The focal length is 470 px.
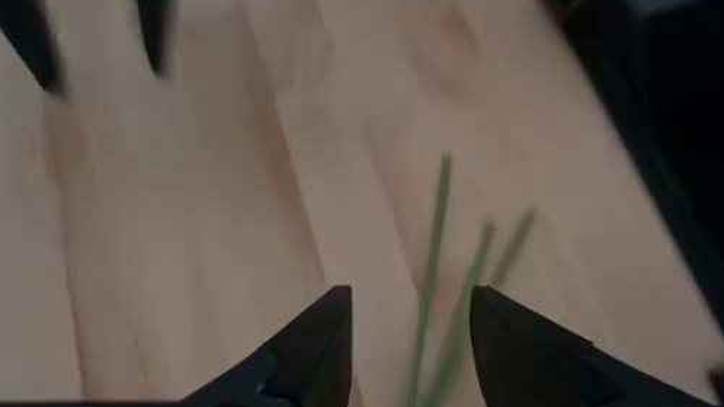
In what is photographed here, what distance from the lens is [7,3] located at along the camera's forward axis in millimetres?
185

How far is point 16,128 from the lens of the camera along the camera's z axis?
0.304 meters

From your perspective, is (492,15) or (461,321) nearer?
(461,321)

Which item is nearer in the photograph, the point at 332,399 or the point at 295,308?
the point at 332,399

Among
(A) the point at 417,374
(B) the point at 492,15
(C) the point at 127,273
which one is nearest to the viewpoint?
(A) the point at 417,374

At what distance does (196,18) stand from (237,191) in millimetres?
134

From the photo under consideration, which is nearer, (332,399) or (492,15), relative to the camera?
(332,399)

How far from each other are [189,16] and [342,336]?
313 millimetres

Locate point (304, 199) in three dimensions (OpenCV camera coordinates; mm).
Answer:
(-34, -2, 284)

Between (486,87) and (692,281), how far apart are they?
0.169m

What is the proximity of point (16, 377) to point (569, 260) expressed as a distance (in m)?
0.312

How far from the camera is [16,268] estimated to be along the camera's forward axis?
0.272 m

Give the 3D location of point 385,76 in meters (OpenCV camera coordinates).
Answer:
(0.016, -0.083, 0.313)

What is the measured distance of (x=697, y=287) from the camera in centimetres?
26.1

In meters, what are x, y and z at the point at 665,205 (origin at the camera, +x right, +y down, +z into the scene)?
(0.183, 0.001, 0.279)

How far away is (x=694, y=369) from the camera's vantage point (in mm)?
245

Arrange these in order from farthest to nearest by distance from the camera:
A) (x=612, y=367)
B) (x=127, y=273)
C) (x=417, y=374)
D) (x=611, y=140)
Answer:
(x=611, y=140) > (x=127, y=273) > (x=417, y=374) > (x=612, y=367)

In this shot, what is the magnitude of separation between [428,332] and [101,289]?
0.186 meters

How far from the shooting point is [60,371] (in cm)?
25.1

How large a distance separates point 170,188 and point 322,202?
0.092 meters

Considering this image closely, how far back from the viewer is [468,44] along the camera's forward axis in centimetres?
32.2

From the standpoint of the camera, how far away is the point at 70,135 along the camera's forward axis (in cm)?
30.1

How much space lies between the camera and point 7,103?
31.0 centimetres
